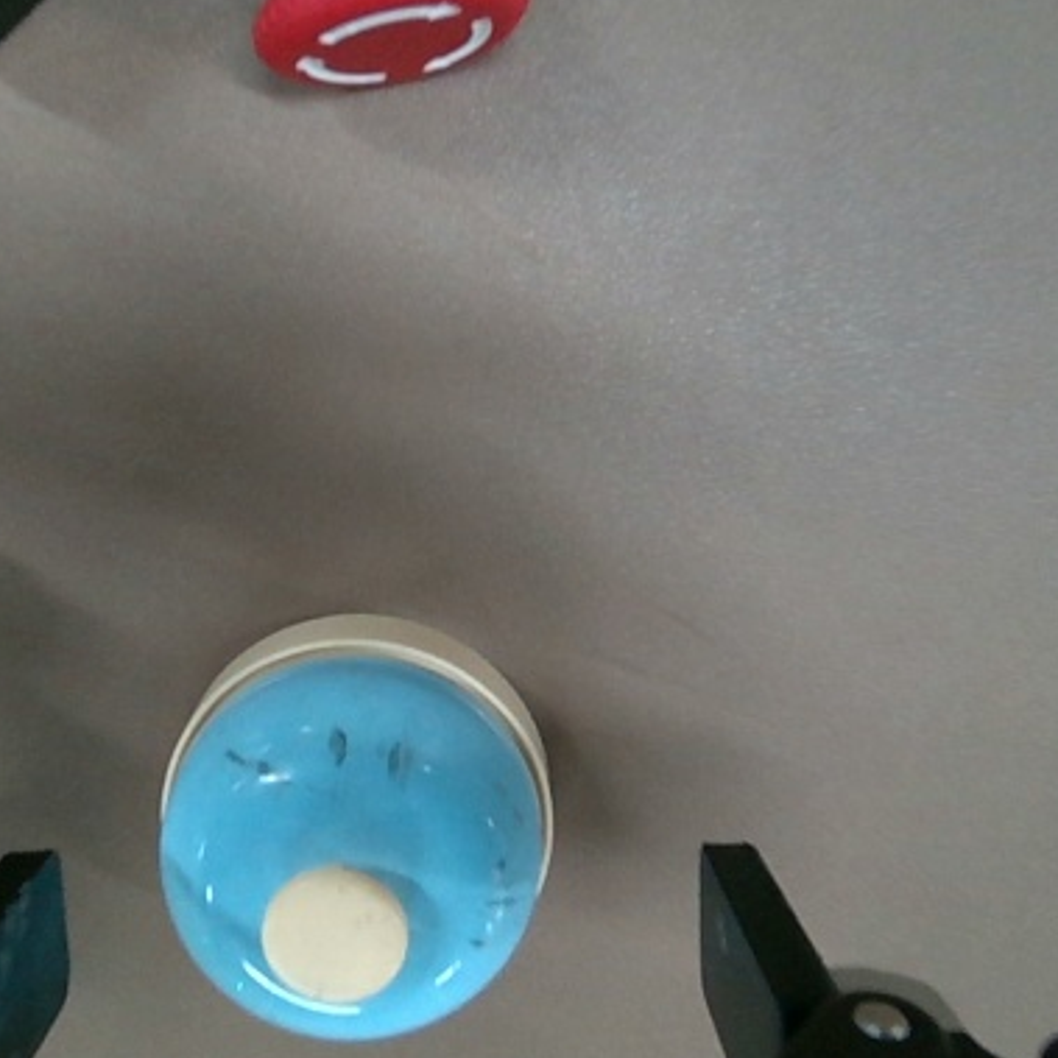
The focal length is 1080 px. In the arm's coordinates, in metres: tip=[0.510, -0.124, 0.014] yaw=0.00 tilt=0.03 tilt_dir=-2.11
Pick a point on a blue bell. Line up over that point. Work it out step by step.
Blue bell: at (353, 824)
Spot straight below the gripper: (381, 866)
Offset right in the image ≈ -0.002 m
Offset up in the image ≈ 0.013 m
Image right, in the arm's axes = (cos(yaw), sin(yaw)) = (cos(0.00), sin(0.00)) = (1.000, 0.000)
Image up, in the arm's axes = (-sin(yaw), cos(yaw)) = (0.000, 1.000)
Move = offset right · image right + offset up · image up = -0.002 · (1.000, 0.000) + 0.013 · (0.000, 1.000) = (-0.002, 0.013) m
New position = tip + move = (0.510, -0.124) + (-0.002, 0.013) = (0.508, -0.111) m
Distance to move = √((-0.002)² + 0.013²) = 0.013 m
Lined up before the move (within 0.02 m)? 0.013 < 0.02, so yes
